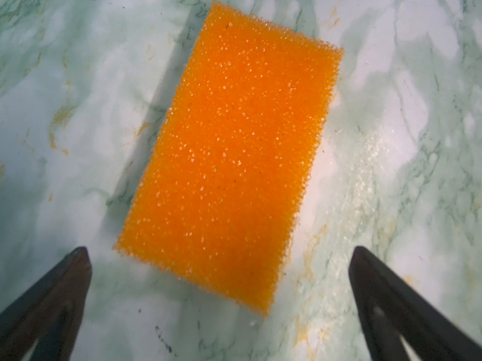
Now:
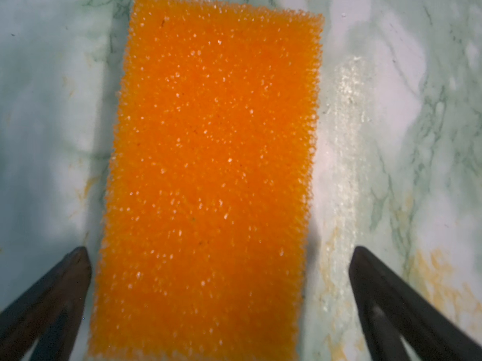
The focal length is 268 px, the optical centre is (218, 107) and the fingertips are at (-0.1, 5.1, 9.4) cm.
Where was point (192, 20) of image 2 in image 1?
[248, 30]
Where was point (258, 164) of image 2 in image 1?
[273, 143]
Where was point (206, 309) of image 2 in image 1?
[210, 239]
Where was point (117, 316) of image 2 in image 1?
[144, 223]
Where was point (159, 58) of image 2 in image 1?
[219, 49]
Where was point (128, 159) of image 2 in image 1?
[180, 112]
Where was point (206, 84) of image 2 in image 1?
[247, 75]
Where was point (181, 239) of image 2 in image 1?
[204, 181]
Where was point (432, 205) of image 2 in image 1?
[411, 235]
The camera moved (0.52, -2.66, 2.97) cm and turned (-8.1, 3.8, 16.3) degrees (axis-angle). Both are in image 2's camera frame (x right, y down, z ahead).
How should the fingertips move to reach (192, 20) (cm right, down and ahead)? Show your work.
Match in image 1: (248, 30)
Lens distortion: small
With the camera's turn undone = (248, 30) rotated by (8.1, -3.8, -16.3) degrees = (202, -15)
Parallax in y = -15 − 20 = -35 px
Pixels from centre = -15 − 107 = -122 px
Depth = (focal length × move down − pixels from centre × move ahead) / parallax = (268 × (-2.66) − (-122) × 2.97) / (-35) = (-712.88 − (-362.34)) / (-35) = -350.54 / (-35) = 10.0 cm
Right of the camera ≈ -1.0 cm
Down from the camera ≈ -3.0 cm
Offset = (right, down, depth) − fingertips = (-1.0, -3.0, 10.0) − (-0.1, 5.1, 9.4) = (-0.9, -8.1, 0.6) cm
If I closed now, would that point be between the fingertips? no
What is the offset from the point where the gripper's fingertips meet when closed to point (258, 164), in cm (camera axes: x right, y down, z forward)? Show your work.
Match in image 1: (273, 143)
Lens distortion: small
With the camera's turn undone = (273, 143) rotated by (8.1, -3.8, -16.3) degrees = (257, 91)
Parallax in y = 91 − 164 = -73 px
Pixels from centre = 91 − 107 = -16 px
Depth = (focal length × move down − pixels from centre × move ahead) / parallax = (268 × (-2.66) − (-16) × 2.97) / (-73) = (-712.88 − (-47.52)) / (-73) = -665.36 / (-73) = 9.1 cm
Right of the camera = (x − centre x) × depth / focal length = (258 − 218) × 9.1 / 268 = 1.4 cm
Down from the camera = (y − centre y) × depth / focal length = (164 − 107) × 9.1 / 268 = 1.9 cm
Offset = (right, down, depth) − fingertips = (1.4, 1.9, 9.1) − (-0.1, 5.1, 9.4) = (1.5, -3.2, -0.3) cm
If I closed now, would that point be between the fingertips? no
